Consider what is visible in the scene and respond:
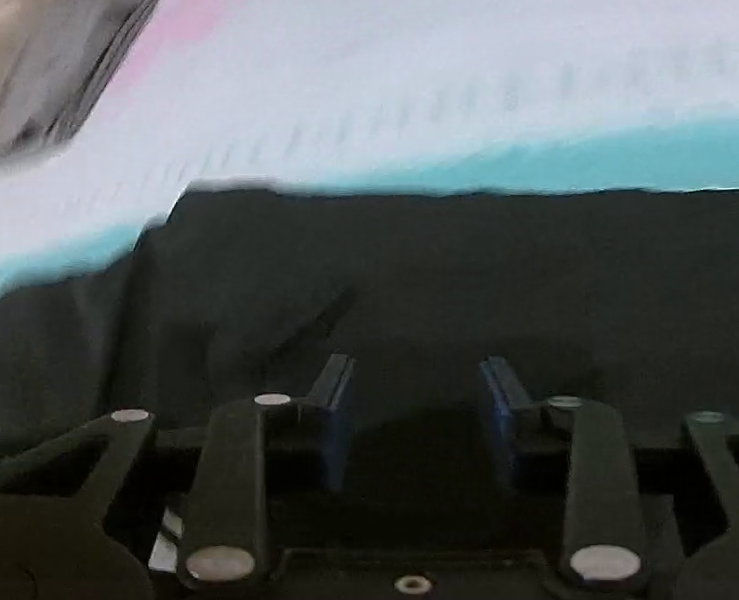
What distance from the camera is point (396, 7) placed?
0.357 m

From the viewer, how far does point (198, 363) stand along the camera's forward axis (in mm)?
284

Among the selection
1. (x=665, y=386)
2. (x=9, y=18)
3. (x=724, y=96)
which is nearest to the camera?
(x=665, y=386)

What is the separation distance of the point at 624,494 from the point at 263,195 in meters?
0.262

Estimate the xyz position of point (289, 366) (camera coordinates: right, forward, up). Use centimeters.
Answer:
(-3.1, 25.5, -2.6)

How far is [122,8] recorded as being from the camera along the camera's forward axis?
58.1cm

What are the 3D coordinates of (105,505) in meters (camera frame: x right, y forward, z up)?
(-0.030, 0.068, -0.024)

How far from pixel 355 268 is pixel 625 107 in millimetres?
126

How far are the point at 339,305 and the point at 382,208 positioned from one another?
45mm

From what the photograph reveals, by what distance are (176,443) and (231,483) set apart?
1.8 cm

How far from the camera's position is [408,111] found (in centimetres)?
30.4

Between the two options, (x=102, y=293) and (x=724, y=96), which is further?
(x=102, y=293)

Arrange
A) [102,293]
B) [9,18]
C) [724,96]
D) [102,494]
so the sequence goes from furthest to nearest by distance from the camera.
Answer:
[9,18] > [102,293] > [724,96] > [102,494]

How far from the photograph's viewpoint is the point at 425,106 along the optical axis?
11.82 inches

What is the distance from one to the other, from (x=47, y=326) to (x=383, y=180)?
0.220 meters

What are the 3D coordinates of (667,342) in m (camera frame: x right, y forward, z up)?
(0.089, 0.181, -0.014)

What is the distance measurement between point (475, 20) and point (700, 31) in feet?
0.398

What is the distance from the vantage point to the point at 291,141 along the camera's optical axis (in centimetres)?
34.2

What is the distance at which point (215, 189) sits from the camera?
33.6 cm

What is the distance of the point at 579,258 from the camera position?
0.210 m

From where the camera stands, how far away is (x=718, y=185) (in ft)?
0.655

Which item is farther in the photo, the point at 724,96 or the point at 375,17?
the point at 375,17

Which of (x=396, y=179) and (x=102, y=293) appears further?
(x=102, y=293)
